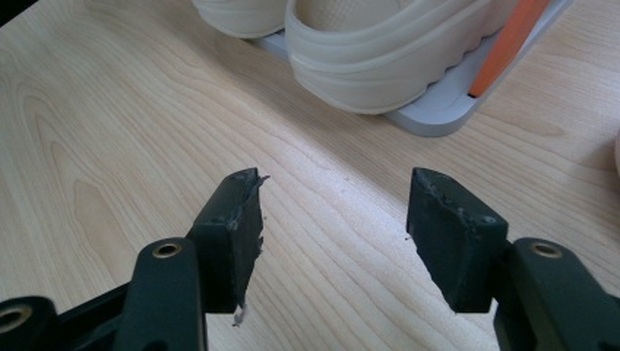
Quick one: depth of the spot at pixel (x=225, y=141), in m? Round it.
Depth: 0.22 m.
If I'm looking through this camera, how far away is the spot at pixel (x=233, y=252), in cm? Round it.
Around 7 cm.
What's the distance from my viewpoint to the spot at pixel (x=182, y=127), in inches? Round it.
Approximately 9 in.
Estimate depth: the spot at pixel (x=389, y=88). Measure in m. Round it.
It's roughly 0.17 m from the lens.
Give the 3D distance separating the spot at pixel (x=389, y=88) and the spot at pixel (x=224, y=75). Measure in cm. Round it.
Close to 15 cm.
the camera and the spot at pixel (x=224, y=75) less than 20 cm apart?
no
